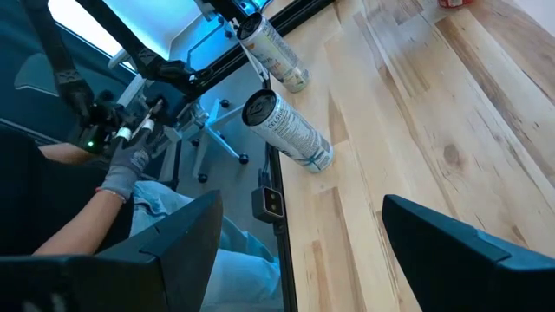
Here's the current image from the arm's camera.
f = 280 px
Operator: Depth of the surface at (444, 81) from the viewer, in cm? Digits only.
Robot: 39.6
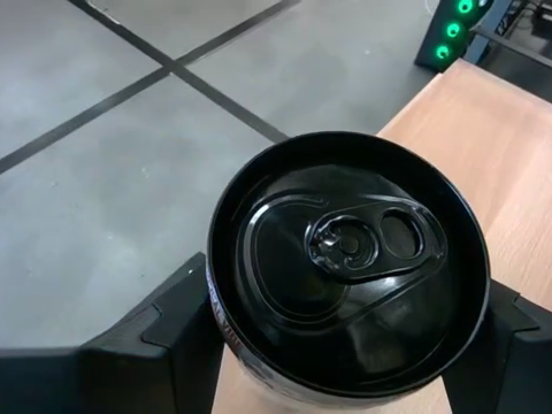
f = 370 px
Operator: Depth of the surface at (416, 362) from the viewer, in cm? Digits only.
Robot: 7.0
